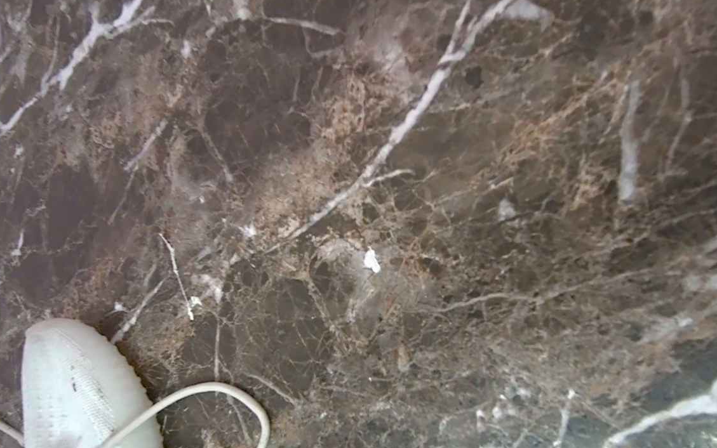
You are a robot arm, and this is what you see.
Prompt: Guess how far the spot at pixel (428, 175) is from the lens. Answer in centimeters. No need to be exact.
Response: About 20 cm.

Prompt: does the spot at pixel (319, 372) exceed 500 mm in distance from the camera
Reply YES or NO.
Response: NO.

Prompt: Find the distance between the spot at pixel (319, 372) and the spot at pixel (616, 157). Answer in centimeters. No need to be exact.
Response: About 17 cm.

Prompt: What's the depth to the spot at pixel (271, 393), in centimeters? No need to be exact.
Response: About 24 cm.

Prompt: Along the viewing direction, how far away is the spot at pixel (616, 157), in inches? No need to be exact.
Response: About 7 in.

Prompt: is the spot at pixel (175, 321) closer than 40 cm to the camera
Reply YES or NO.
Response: YES.

